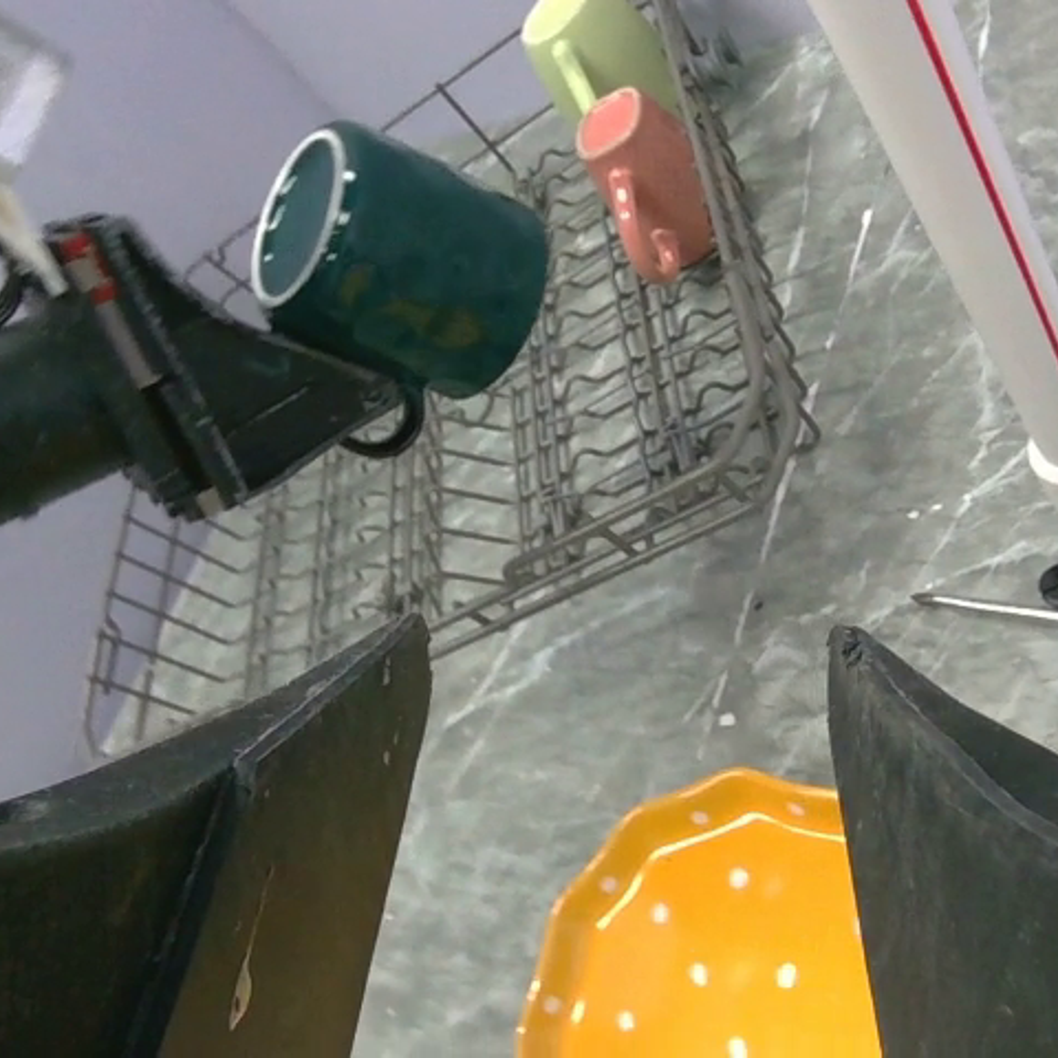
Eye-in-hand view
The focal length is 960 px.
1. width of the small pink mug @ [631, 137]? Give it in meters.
0.054 m
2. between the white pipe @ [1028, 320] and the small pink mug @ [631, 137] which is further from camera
the small pink mug
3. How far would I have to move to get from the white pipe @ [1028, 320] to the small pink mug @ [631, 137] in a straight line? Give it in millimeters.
301 mm
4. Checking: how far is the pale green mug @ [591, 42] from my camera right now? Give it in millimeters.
568 mm
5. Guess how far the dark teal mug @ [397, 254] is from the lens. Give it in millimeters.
344 mm
